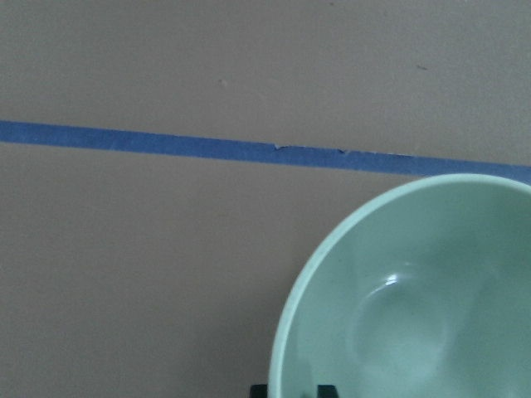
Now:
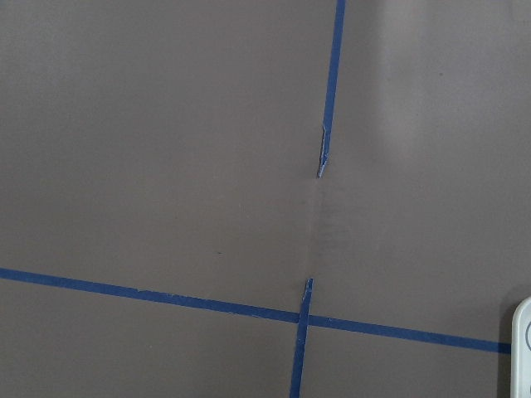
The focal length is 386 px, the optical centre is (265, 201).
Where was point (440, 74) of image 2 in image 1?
out of view
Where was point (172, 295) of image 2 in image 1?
[345, 153]
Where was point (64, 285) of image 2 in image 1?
[110, 147]
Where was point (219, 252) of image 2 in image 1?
[423, 66]
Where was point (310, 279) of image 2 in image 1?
out of view
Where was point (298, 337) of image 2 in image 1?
out of view
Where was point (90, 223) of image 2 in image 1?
[152, 17]
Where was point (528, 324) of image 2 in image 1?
out of view
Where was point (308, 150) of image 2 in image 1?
out of view
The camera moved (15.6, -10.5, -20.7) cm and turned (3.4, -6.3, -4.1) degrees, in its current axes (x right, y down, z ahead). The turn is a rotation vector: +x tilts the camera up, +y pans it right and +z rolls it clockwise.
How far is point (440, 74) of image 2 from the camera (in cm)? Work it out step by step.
In image 1: out of view, so can't triangulate
Depth by eye ≈ 43.7 cm
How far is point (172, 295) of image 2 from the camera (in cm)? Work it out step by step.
In image 1: (345, 153)
Lens distortion: small
Corrected for the turn = (345, 153) rotated by (-3.4, 6.3, 4.1) degrees = (392, 183)
Disparity in x = 392 - 172 = 220 px
Pixels from centre = 392 - 265 = 127 px
Depth = (focal length * move right - pixels from centre * move ahead) / disparity = (386 * 15.6 - 127 * (-20.7)) / 220 = (6021.6 - (-2628.9)) / 220 = 8650.5 / 220 = 39.3 cm
